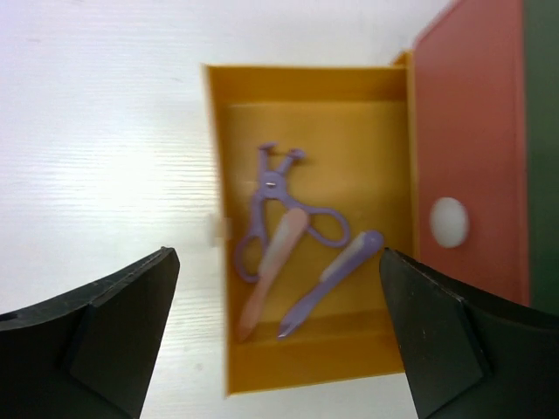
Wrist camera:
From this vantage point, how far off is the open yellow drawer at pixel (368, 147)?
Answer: 0.255 metres
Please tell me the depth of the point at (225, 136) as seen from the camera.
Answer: 0.246 metres
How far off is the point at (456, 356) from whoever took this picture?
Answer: 0.083 metres
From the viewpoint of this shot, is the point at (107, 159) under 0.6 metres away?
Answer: yes
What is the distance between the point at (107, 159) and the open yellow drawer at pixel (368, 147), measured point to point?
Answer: 0.188 metres
